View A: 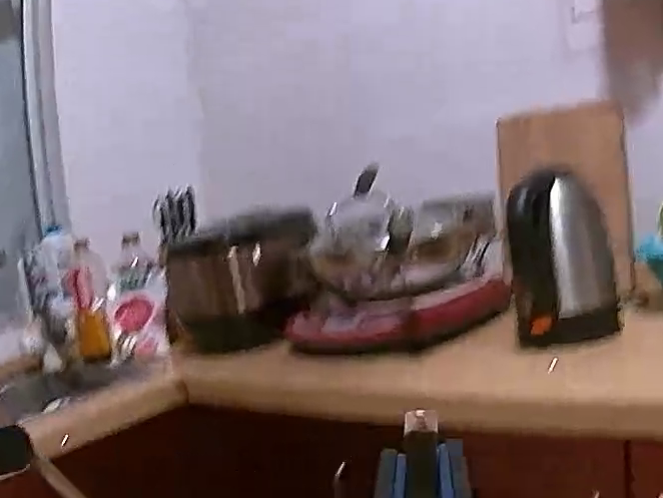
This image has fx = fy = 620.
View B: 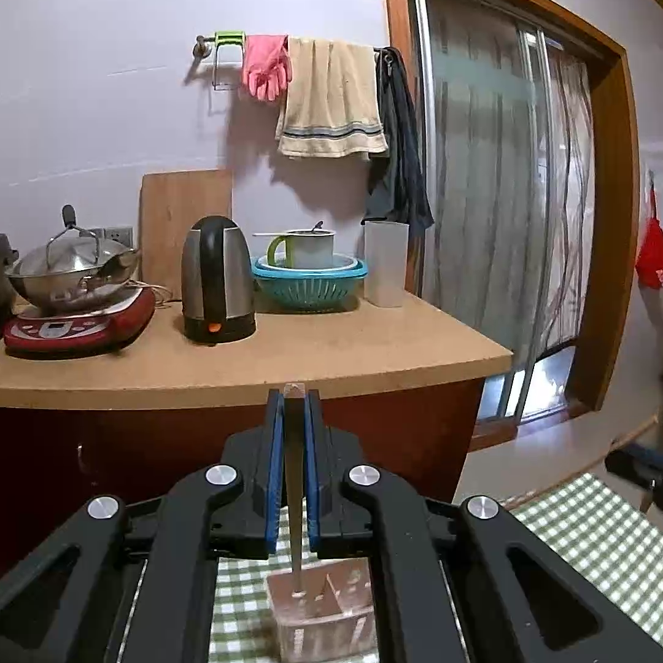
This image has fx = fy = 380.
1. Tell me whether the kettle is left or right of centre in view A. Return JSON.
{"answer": "right"}
